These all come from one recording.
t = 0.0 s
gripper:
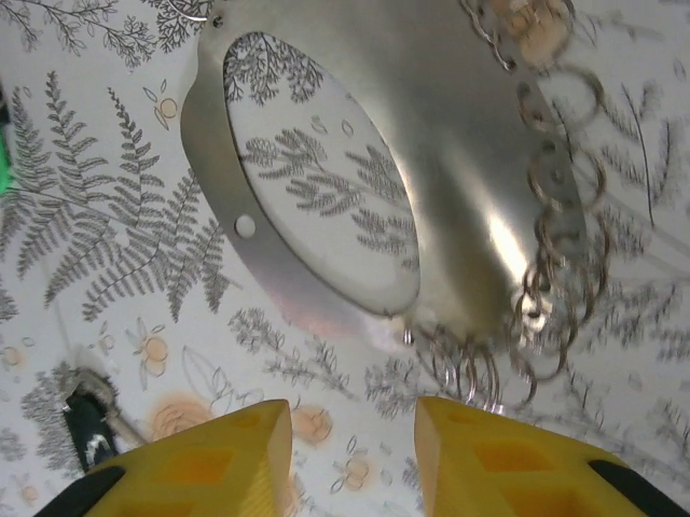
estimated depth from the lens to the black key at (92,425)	19.0 centimetres
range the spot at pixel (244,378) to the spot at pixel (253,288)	3.9 centimetres
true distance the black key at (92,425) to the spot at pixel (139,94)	14.8 centimetres
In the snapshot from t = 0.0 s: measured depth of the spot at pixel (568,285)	14.0 centimetres
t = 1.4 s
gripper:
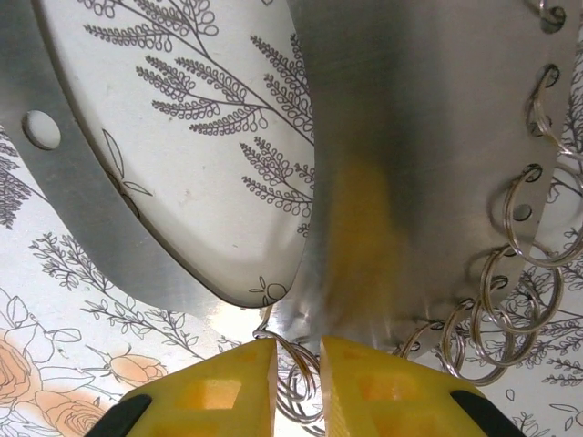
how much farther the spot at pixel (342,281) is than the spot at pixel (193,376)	2.5 centimetres
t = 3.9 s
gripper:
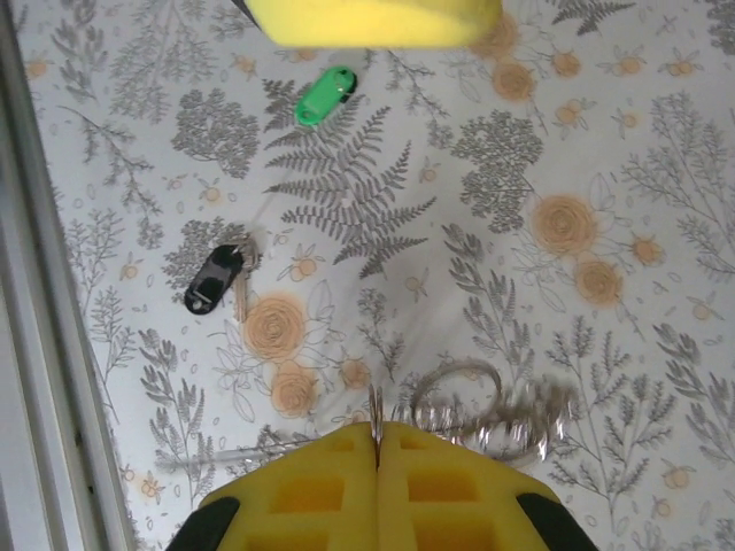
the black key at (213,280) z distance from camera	28.1 centimetres
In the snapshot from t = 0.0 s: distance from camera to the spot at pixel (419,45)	13.9 centimetres
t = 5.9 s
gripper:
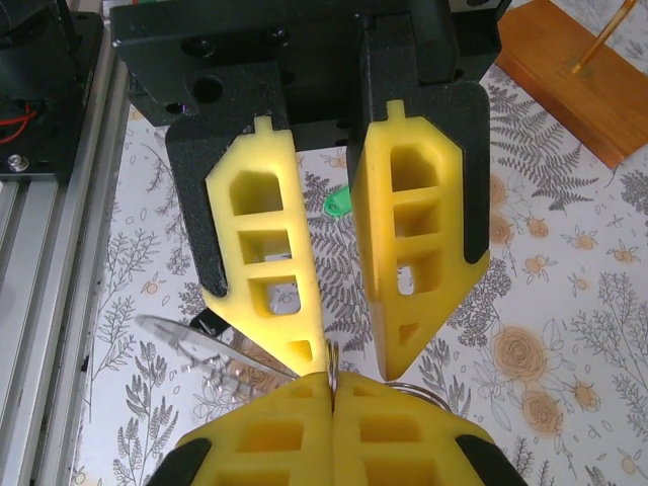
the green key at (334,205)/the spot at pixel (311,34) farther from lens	the green key at (334,205)
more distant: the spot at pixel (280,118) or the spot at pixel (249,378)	the spot at pixel (249,378)
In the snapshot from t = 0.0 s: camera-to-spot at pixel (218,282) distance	16.9 centimetres
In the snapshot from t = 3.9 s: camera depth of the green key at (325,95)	30.1 centimetres
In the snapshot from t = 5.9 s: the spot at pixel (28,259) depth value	29.3 centimetres
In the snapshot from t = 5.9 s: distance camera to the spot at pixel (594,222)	35.7 centimetres
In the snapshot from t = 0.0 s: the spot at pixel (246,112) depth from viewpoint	15.6 centimetres
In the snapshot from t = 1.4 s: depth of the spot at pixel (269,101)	7.6 centimetres
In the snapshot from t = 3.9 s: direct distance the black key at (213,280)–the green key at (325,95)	14.3 centimetres
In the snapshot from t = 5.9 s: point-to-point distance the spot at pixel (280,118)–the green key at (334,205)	25.0 centimetres
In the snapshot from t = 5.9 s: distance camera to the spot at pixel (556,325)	31.0 centimetres
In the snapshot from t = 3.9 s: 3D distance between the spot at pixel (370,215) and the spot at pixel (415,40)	22.2 centimetres
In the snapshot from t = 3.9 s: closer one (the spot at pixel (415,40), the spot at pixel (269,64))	the spot at pixel (415,40)
